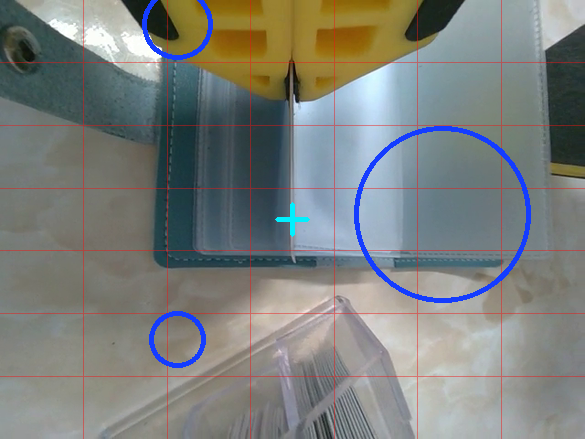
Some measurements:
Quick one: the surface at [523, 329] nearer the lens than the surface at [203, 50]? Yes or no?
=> no
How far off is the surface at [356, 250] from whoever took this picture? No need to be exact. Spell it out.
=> thirteen centimetres
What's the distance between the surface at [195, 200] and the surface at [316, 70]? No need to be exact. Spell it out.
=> six centimetres
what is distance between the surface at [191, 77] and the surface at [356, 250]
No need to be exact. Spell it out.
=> nine centimetres
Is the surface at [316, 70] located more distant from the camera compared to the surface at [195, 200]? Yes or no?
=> no
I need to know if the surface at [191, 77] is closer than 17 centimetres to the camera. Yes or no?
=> yes
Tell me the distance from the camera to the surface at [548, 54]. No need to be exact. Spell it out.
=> thirteen centimetres
